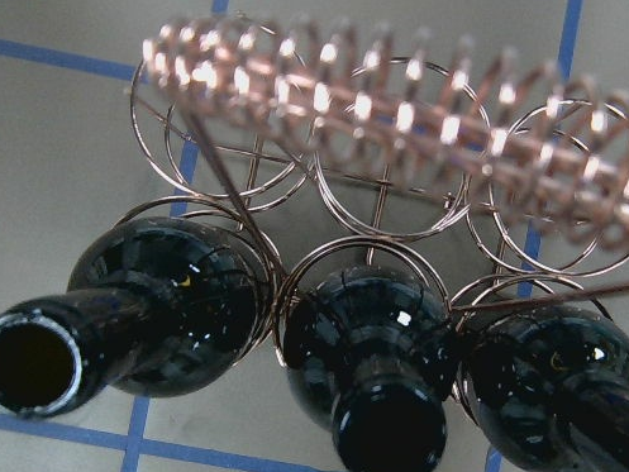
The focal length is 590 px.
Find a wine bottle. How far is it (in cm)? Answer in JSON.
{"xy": [368, 338], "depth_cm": 20.5}
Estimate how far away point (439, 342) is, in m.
0.23
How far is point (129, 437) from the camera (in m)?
0.38
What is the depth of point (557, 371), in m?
0.22
